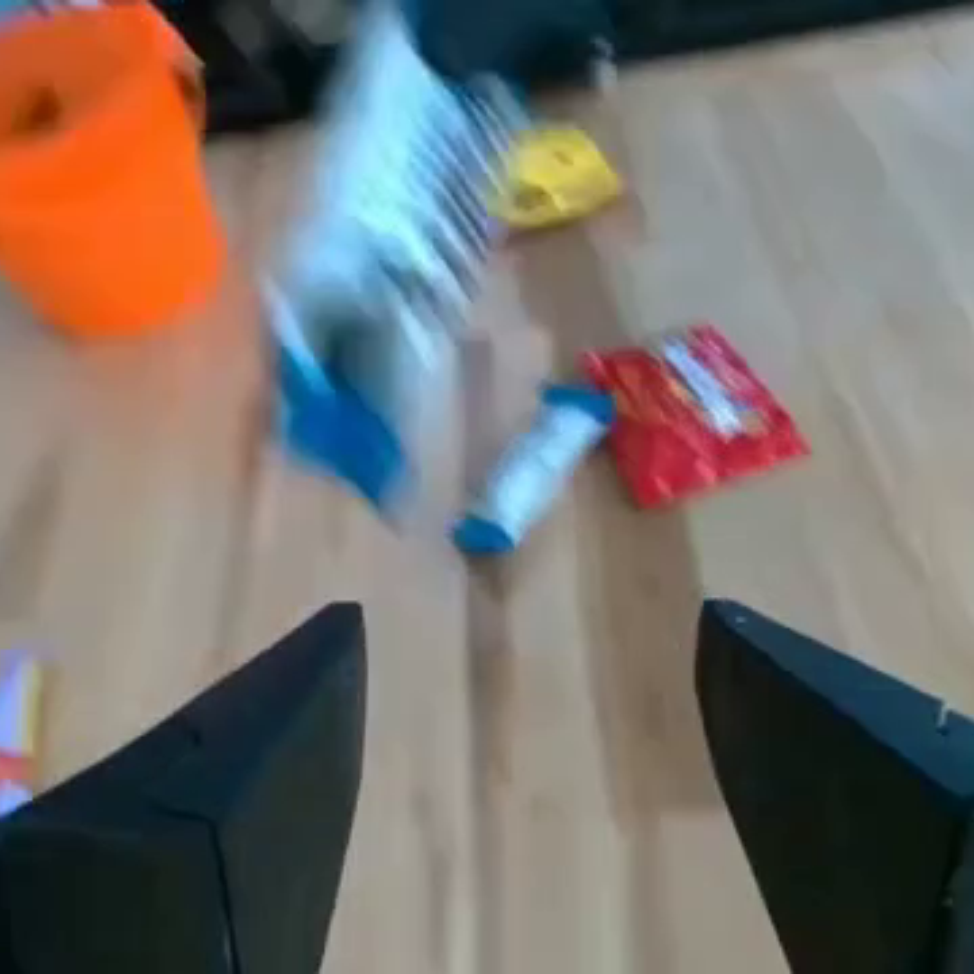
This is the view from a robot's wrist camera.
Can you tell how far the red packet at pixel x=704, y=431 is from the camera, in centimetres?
The estimated depth of the red packet at pixel x=704, y=431 from the camera is 35.1 centimetres.
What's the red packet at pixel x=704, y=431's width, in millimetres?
The red packet at pixel x=704, y=431 measures 68 millimetres across.
